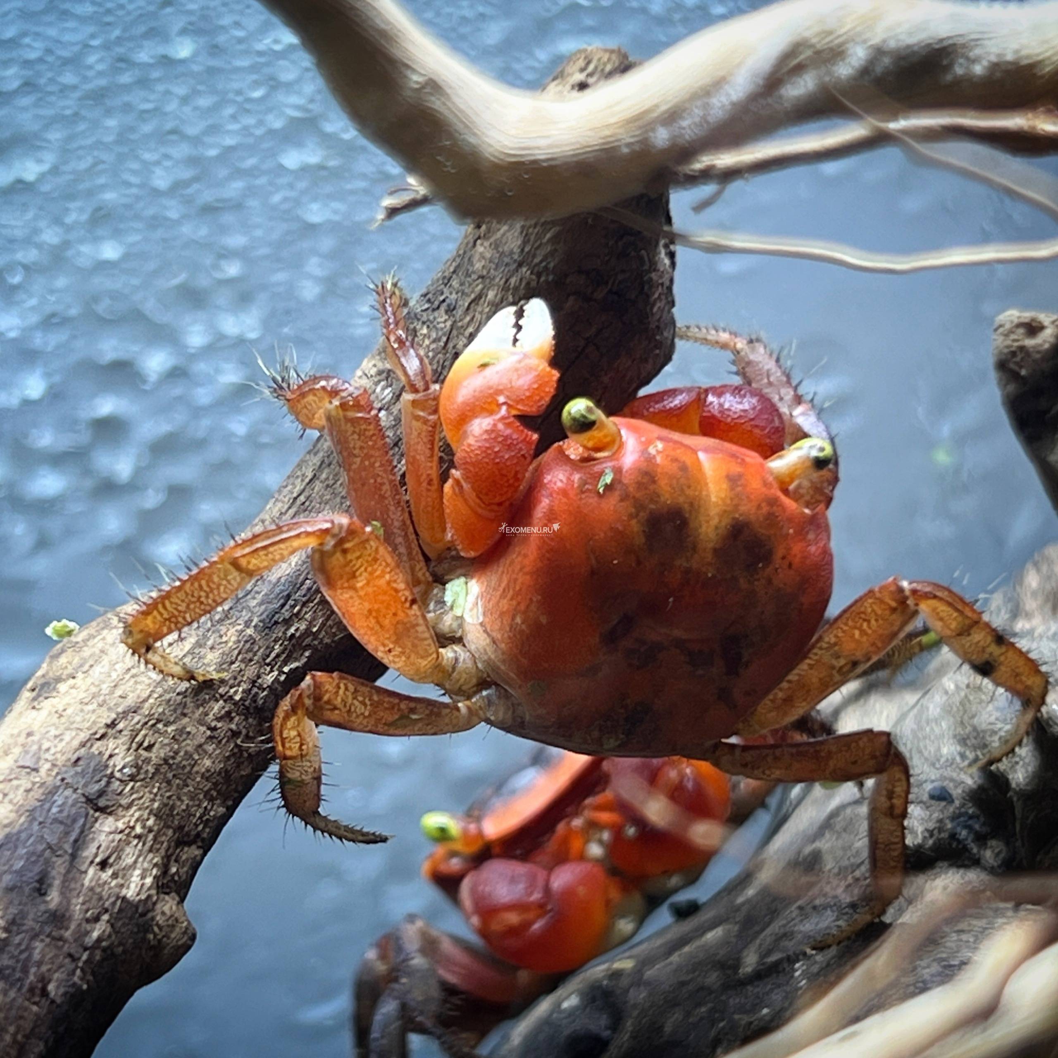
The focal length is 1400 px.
What's the camera depth reading for the red crab @ column 594, row 575? Answer: Approx. 104 mm
Depth of pixel column 606, row 443 from the viewer? Answer: Approx. 103 mm
Between the red crab @ column 594, row 575 and pixel column 491, row 431, what's the distance? Answer: Approx. 13 mm
Of pixel column 962, row 34 and pixel column 735, row 814, which lies nearer to the camera? Answer: Pixel column 962, row 34
Find the distance between pixel column 491, row 431 and the camera. Answer: Approx. 104 mm
Give the 3D distance separating pixel column 962, row 34 and pixel column 735, row 814. Answer: Approx. 86 mm
